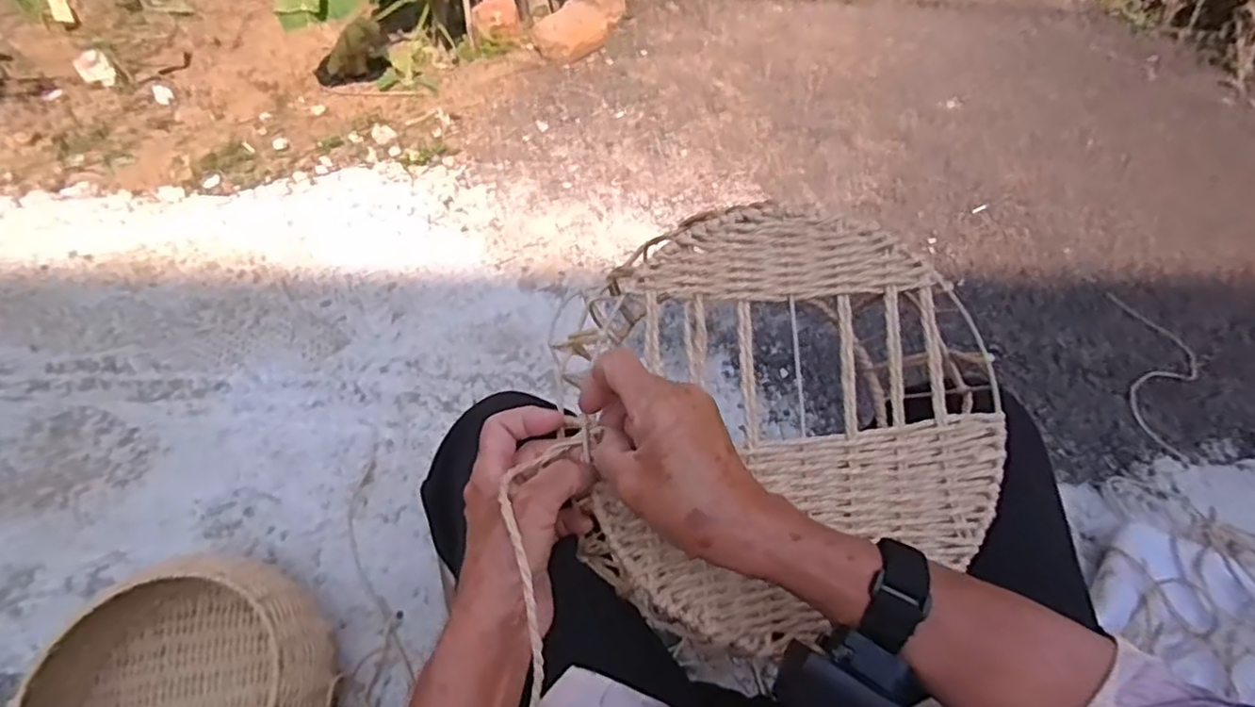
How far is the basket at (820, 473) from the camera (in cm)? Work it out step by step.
Opposite edges: (775, 204), (775, 659)
Actual span ≈ 31.7 cm
Span in pixels = 659 - 204 = 455 px
Focal length ≈ 670 px
Distance from the camera = focal length · actual span / span in pixels = 670 · 31.7 / 455 = 46.7 cm
